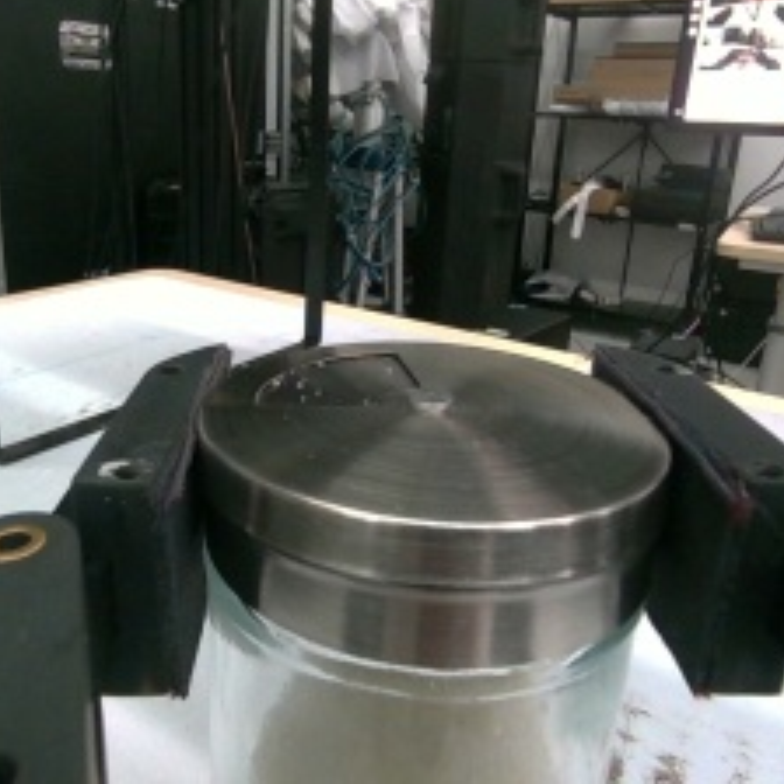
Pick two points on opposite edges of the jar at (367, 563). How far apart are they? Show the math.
Actual size: about 4.3 cm
Edge pixels: (211, 563), (645, 563)
Size in pixels = 645 - 211 = 434 px
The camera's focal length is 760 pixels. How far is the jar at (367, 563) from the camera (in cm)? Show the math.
Distance = focal length * actual size / size in pixels = 760 * 4.3 / 434 = 7.5 cm
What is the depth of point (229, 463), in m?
0.07
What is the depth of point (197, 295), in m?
0.55
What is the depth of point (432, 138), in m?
2.42
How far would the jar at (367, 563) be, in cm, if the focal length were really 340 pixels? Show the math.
Distance = focal length * actual size / size in pixels = 340 * 4.3 / 434 = 3.4 cm
